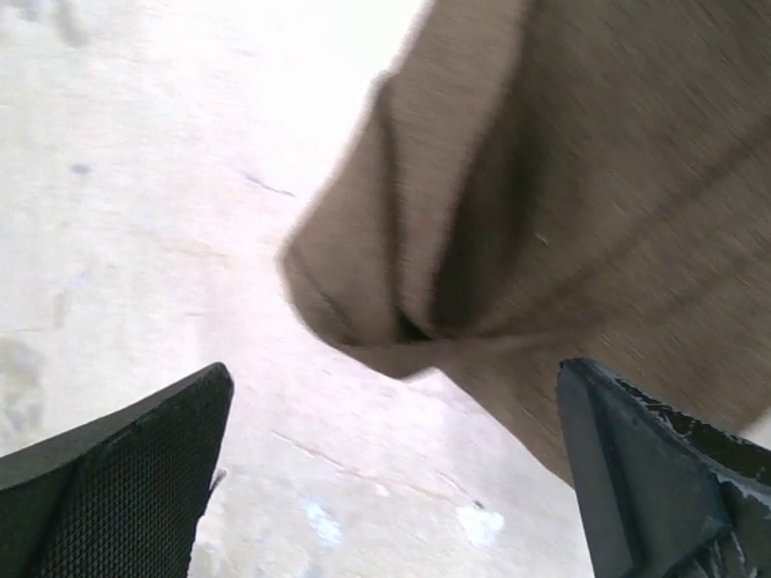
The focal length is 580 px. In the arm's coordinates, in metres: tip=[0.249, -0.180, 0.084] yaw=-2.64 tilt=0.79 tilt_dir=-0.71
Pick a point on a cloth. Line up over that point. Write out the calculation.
Cloth: at (589, 203)
Going straight down, the gripper lands at: (464, 333)
Offset right in the image ≈ 0.040 m
Offset up in the image ≈ 0.045 m
Image right, in the arm's axes = (cos(yaw), sin(yaw)) = (cos(-2.64), sin(-2.64)) = (-0.877, -0.481)
Image up, in the arm's axes = (-sin(yaw), cos(yaw)) = (0.481, -0.877)
Move = offset right * image right + offset up * image up = 0.040 * (-0.877, -0.481) + 0.045 * (0.481, -0.877) = (-0.013, -0.059) m
Target = tip + move = (0.249, -0.180) + (-0.013, -0.059) = (0.236, -0.239) m
Length of the move = sqrt((-0.013)^2 + (-0.059)^2) = 0.060 m
Lined up before moving (within 0.02 m)? 0.060 >= 0.02, so no
